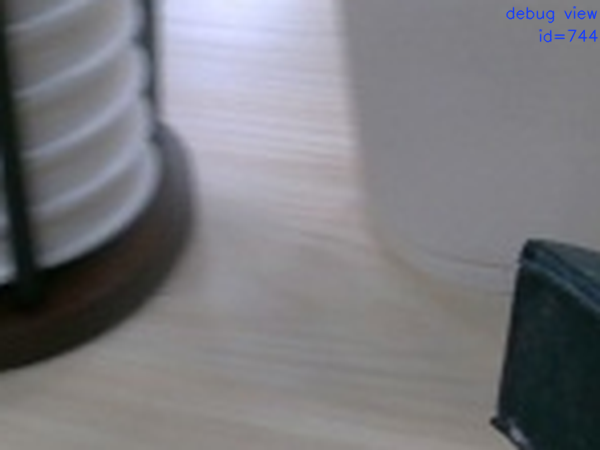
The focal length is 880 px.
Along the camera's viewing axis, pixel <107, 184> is 187 mm out.
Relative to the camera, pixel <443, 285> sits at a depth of 204 mm.
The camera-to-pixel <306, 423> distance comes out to 173 mm.
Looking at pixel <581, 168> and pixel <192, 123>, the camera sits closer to pixel <581, 168>.
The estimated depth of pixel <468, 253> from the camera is 201 mm.
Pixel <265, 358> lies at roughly 186 mm from the camera.
